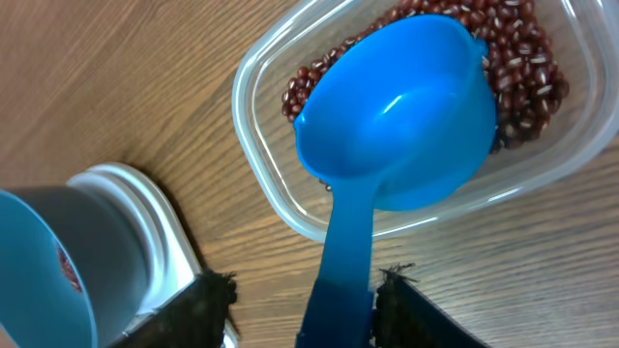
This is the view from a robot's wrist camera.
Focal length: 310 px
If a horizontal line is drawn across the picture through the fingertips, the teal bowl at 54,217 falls above it.
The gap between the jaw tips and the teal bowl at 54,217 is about 22.1 cm.
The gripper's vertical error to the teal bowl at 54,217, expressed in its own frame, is 5.1 cm down.
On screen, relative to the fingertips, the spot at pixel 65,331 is lower.
